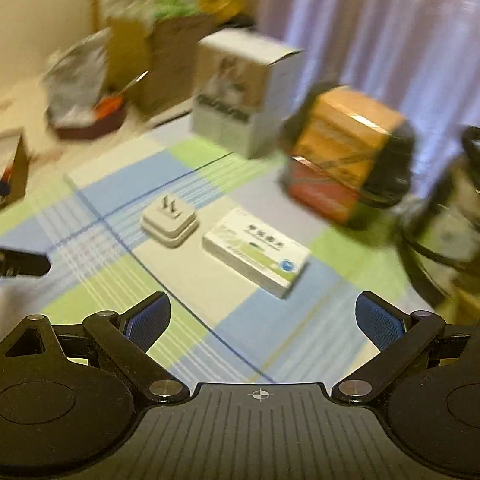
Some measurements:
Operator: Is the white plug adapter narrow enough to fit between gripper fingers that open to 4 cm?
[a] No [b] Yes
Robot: a
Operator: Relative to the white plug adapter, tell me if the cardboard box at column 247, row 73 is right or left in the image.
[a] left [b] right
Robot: b
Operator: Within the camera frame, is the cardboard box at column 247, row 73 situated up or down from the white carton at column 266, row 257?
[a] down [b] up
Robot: b
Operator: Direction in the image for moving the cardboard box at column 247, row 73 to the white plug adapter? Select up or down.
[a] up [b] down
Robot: b
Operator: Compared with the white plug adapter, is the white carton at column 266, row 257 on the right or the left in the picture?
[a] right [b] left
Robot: a
